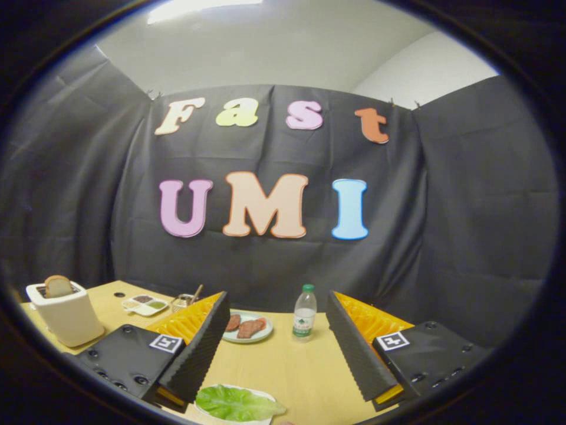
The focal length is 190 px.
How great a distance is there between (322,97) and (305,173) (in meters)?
0.568

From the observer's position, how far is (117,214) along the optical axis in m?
0.785

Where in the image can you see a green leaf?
(236,402)

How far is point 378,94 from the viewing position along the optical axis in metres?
1.257

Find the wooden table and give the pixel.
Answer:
[301,366]

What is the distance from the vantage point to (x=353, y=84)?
157.3 centimetres

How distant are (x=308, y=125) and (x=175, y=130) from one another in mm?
727

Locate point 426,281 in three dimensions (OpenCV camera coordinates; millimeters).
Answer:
(728, 388, 716)

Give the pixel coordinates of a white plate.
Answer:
(206,413)

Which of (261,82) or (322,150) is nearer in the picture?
(322,150)

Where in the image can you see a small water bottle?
(304, 313)

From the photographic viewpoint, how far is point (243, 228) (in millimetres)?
827

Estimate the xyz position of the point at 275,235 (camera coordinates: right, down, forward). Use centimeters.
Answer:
(-3.4, 11.2, 82.6)

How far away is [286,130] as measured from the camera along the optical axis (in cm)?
88.0

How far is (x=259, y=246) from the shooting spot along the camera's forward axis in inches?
32.29

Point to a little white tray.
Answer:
(145, 304)

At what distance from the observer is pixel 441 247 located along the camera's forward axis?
681 millimetres

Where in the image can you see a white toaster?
[68,316]

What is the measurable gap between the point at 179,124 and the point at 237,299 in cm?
110.5

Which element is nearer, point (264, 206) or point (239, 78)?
point (264, 206)

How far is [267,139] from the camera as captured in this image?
87.1cm

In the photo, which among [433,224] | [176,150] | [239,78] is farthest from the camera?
[239,78]

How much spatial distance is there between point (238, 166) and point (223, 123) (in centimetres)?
31.6
